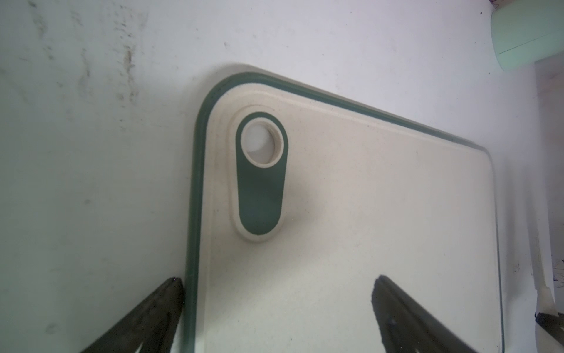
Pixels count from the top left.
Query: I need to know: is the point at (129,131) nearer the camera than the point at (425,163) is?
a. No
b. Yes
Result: b. Yes
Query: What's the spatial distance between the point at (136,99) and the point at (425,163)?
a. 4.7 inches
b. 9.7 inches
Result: b. 9.7 inches
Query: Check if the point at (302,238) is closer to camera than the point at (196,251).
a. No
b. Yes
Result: a. No
